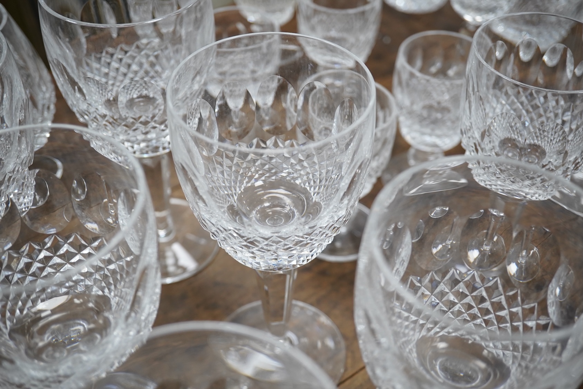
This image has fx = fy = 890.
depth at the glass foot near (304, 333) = 18.9 in
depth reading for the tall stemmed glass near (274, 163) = 15.8 in
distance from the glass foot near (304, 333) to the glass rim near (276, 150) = 6.3 in
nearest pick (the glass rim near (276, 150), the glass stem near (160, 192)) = the glass rim
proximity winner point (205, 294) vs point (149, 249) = point (149, 249)
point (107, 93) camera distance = 17.3 in
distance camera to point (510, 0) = 22.8 in
